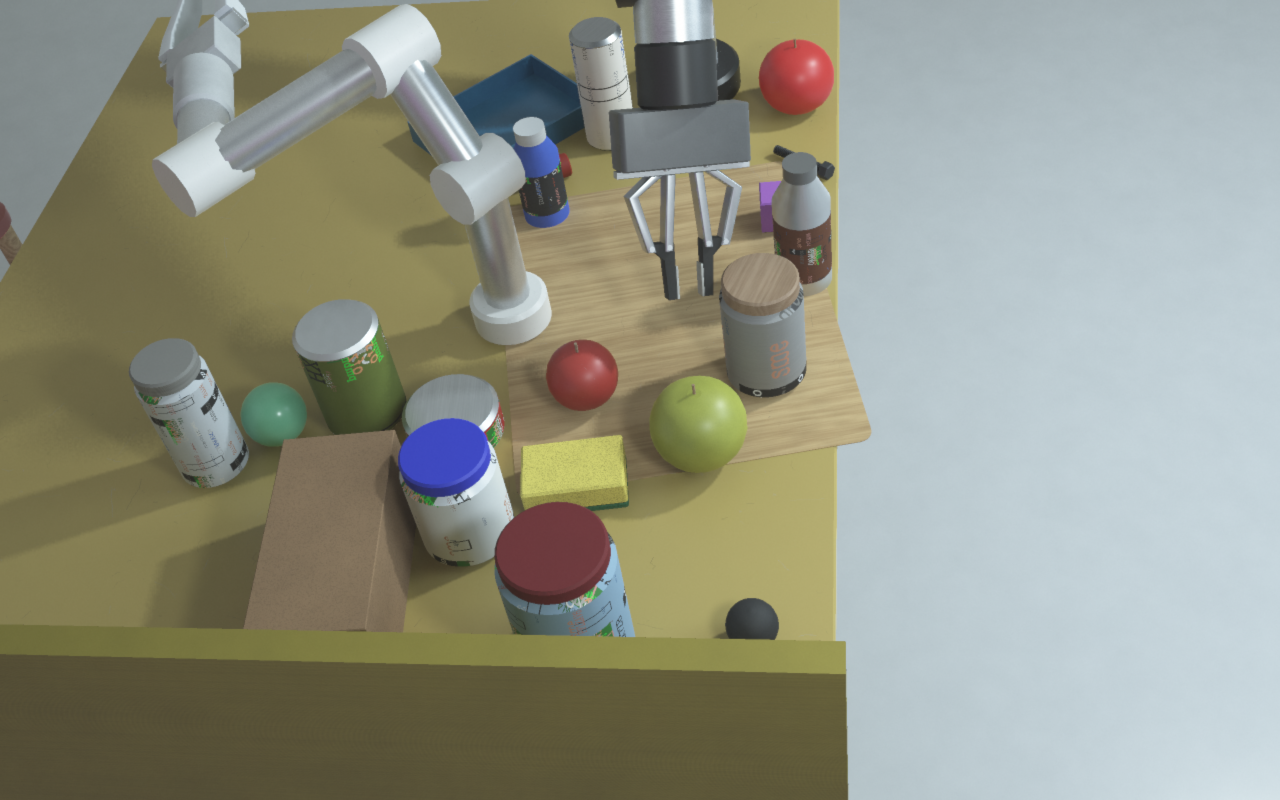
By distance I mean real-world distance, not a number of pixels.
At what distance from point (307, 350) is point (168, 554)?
0.21 meters

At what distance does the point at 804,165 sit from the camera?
120.6cm

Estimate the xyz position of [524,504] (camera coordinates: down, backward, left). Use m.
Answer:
(0.085, -1.136, 0.094)

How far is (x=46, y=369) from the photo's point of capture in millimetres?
1347

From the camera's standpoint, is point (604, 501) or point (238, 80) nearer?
point (604, 501)

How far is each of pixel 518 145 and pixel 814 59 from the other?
1.068 ft

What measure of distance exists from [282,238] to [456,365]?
0.29 meters

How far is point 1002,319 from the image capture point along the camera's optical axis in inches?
84.31

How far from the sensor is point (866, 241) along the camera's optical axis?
7.540ft

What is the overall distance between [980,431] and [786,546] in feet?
3.19

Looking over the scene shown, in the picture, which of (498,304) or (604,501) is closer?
(604,501)

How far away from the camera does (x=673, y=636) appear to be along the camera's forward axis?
41.62 inches

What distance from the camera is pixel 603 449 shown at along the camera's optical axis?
115.1cm

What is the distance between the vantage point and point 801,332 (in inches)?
46.11

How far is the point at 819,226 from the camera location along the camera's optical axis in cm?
123.4

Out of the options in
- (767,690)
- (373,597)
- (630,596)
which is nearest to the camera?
(767,690)

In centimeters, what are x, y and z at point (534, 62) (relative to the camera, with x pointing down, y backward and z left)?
(-38.1, -157.0, 11.9)

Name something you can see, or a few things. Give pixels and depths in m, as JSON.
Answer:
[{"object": "jar", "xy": [188, 412], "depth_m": 1.144}]
